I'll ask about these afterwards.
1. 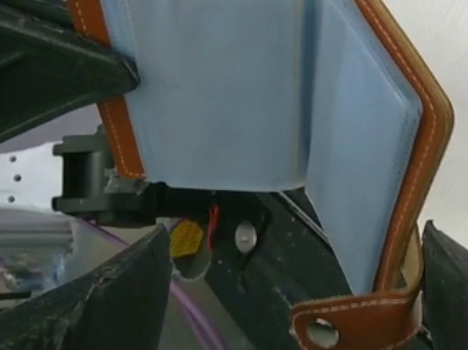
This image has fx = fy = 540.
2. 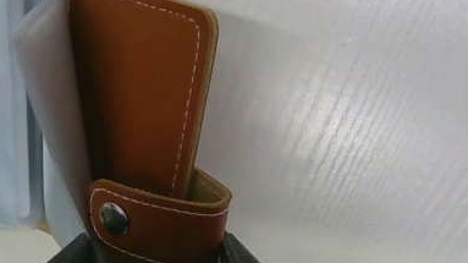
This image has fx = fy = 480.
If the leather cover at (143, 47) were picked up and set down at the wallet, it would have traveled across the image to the left.
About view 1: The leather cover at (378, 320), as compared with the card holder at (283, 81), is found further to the right in the image.
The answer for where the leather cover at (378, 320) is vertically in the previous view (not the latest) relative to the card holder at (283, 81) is down.
